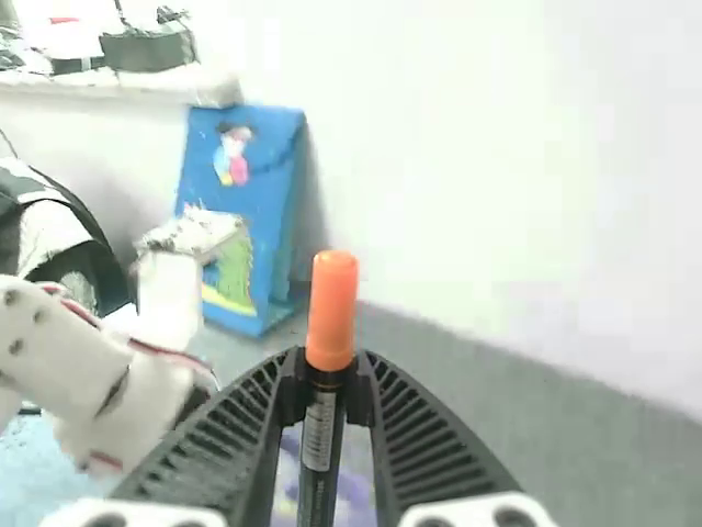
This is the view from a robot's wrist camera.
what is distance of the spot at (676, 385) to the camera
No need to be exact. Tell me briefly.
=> Along the camera's viewing axis, the spot at (676, 385) is 18 inches out.
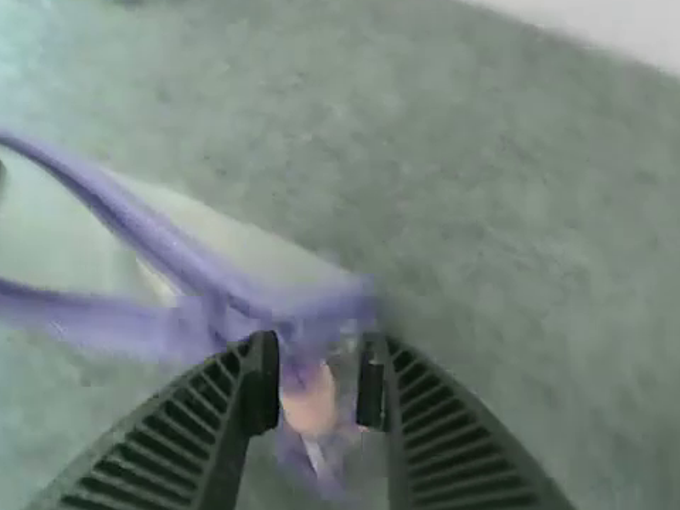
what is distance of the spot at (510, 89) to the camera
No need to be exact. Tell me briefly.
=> Along the camera's viewing axis, the spot at (510, 89) is 16 inches out.
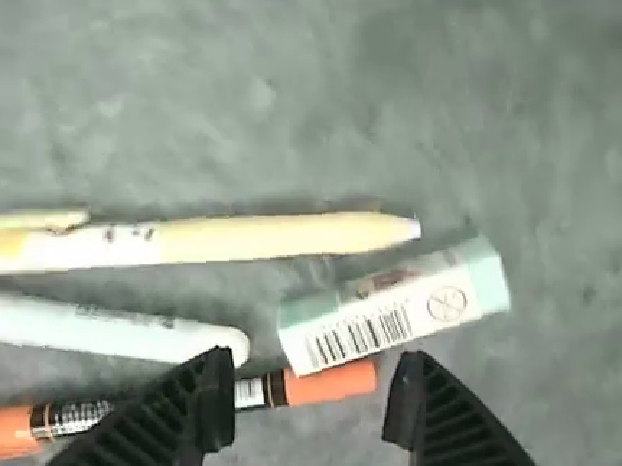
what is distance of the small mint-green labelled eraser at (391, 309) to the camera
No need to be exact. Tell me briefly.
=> Along the camera's viewing axis, the small mint-green labelled eraser at (391, 309) is 7 inches out.
